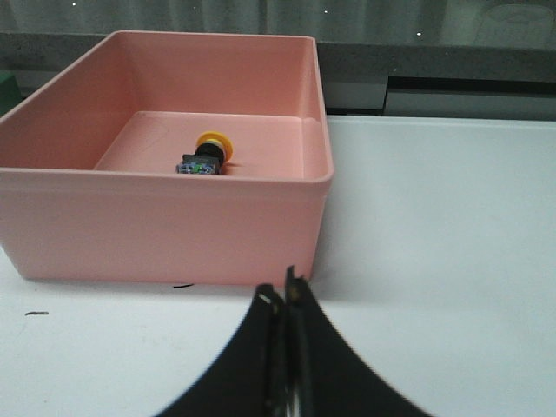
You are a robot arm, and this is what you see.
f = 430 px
Would moving the gripper 30 centimetres in its pointing direction leave it still before the pink box seen at column 165, row 231? Write 1 for yes and 0 for no.

0

State the lateral offset of the pink box seen at column 165, row 231 with respect to the gripper tips. Give it in cm.

Left: 7.6 centimetres

Does the button seen at column 205, row 155 lie left or right of the jaws?

Left

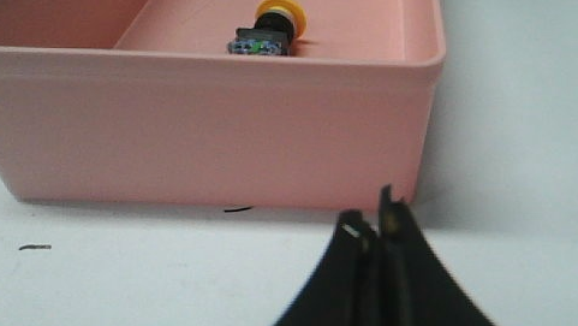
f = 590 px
Would moving the gripper 22 centimetres in its pointing direction leave it still before the button seen at column 268, row 30? Write 1 for yes and 0 for no.

1

State the lateral offset of the button seen at column 268, row 30 with respect to the gripper tips. Give it in cm.

Left: 7.1 centimetres

Does the pink bin seen at column 212, row 124 lie left or right of the jaws?

Left

